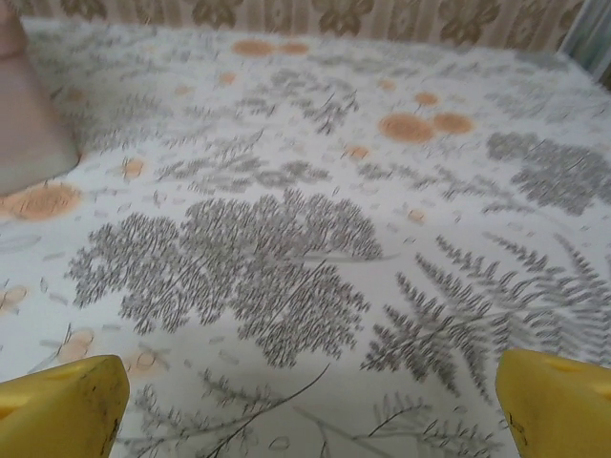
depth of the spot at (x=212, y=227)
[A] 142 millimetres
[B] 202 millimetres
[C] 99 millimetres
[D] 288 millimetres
B
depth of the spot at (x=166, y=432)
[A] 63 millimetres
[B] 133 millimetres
B
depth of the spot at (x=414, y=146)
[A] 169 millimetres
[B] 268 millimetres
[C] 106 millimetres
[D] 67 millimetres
B
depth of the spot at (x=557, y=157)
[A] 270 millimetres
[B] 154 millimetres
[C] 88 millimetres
A
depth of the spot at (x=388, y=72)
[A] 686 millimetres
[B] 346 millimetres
B
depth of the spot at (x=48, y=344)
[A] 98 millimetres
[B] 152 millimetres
B
